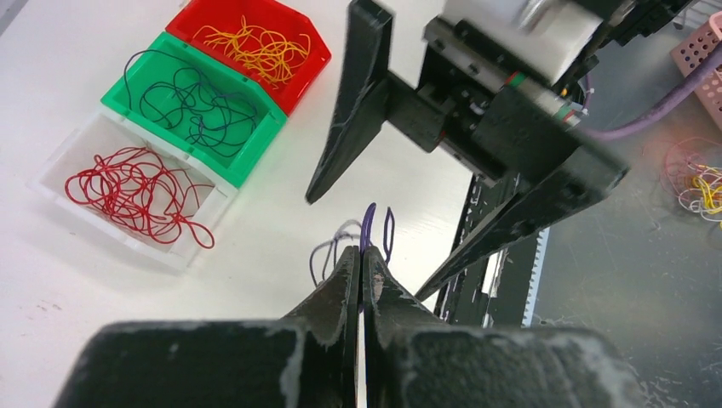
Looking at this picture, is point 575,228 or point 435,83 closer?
point 435,83

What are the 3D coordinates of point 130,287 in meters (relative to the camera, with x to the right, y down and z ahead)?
(-0.295, 0.103, 0.455)

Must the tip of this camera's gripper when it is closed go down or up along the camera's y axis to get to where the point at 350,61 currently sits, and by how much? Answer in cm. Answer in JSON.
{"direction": "up", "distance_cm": 9.0}

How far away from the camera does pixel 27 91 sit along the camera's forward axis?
49.9 centimetres

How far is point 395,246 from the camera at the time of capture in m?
0.51

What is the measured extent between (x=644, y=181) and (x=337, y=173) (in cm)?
59.0

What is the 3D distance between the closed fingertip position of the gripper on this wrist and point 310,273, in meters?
0.35

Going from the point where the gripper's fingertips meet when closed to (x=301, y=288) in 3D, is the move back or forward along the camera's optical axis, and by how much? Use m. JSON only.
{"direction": "forward", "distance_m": 0.333}

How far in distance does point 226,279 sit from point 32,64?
0.41 meters

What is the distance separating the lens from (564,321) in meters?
0.52

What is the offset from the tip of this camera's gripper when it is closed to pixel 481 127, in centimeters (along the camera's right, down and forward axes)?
(5.7, -5.7, 2.9)

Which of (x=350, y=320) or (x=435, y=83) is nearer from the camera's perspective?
(x=350, y=320)

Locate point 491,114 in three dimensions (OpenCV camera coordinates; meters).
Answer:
(0.057, -0.041, 0.167)

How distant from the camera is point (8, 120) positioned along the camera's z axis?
1.596 ft

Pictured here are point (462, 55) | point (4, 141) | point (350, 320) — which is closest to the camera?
point (350, 320)

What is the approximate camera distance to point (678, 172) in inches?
23.65

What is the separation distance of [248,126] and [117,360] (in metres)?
0.52

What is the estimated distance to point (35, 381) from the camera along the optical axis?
0.42m

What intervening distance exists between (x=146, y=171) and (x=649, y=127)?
79.0 centimetres

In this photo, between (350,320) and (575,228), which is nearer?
(350,320)

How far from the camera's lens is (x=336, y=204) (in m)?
0.52

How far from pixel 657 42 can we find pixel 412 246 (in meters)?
0.61

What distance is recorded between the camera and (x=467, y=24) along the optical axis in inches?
6.15

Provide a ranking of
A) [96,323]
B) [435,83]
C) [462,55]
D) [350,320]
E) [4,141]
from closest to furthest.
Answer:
[350,320], [462,55], [435,83], [96,323], [4,141]

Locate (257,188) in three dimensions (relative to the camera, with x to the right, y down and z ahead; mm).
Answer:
(-151, -24, 506)

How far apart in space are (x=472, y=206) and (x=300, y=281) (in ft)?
0.88

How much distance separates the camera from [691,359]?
52.4 centimetres
